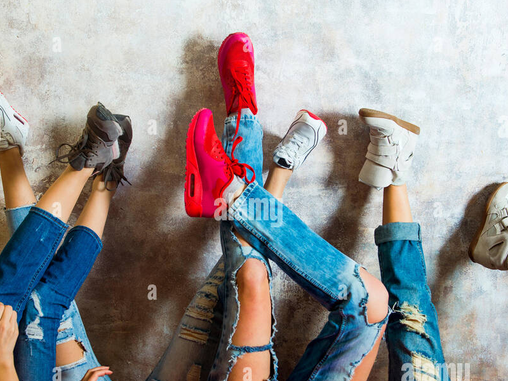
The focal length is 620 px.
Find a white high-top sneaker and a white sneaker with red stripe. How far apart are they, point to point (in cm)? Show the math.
White high-top sneaker: at (504, 235), depth ≈ 156.7 cm
White sneaker with red stripe: at (0, 115), depth ≈ 147.4 cm
Difference in the image plane ≈ 126.1 cm
Depth difference = 156.7 - 147.4 = 9.3 cm
Total distance = √(difference in the image plane² + depth difference²) = √(126.1² + 9.3²) = 126.4 cm
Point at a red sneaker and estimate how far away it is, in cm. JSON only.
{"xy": [207, 167], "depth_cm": 141.9}
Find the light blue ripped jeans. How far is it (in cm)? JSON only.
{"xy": [324, 359], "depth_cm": 136.4}
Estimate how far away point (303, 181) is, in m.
1.619
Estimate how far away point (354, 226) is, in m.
1.655
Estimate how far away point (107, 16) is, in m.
1.517
